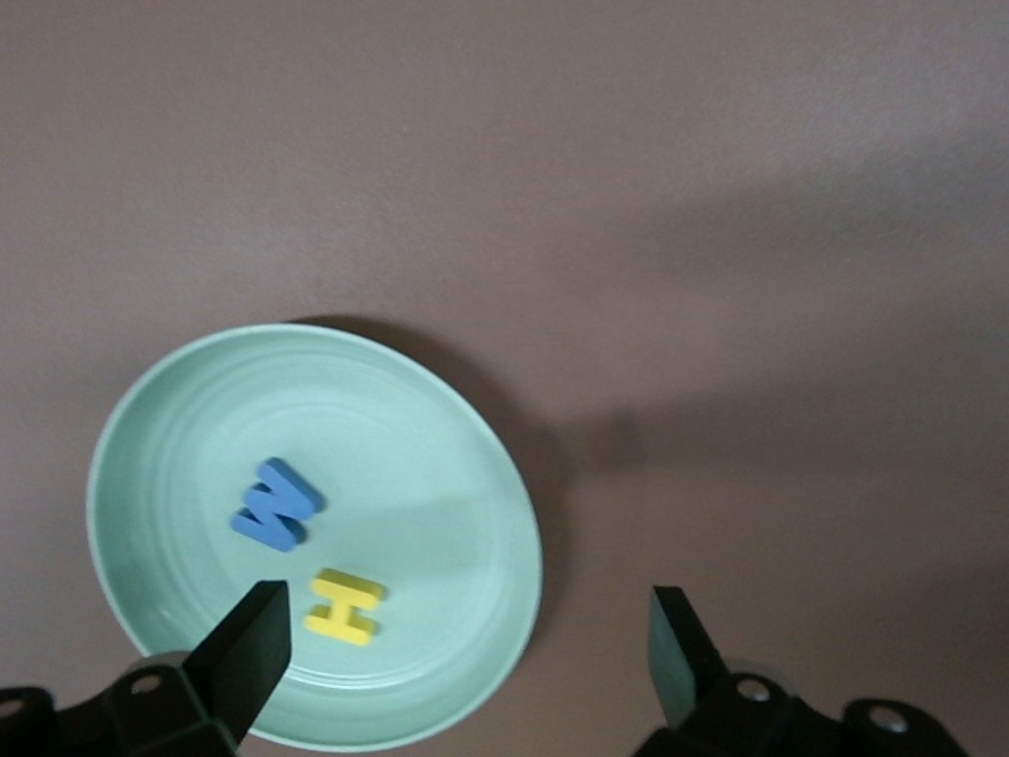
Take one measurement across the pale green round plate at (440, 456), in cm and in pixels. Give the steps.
True size ≈ 19.8 cm
Opposite edges: (123, 396), (510, 673)
Apparent size = √((510 − 123)² + (673 − 396)²) = 476 px
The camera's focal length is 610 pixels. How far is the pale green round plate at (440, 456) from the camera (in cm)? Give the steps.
Depth = focal length × true size ÷ apparent size = 610 × 19.8 ÷ 476 = 25.4 cm
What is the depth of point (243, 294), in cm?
26.3
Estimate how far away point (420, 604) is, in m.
0.282
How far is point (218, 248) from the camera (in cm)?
25.9
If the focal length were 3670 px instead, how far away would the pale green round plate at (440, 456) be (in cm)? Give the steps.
Depth = focal length × true size ÷ apparent size = 3670 × 19.8 ÷ 476 = 152.7 cm
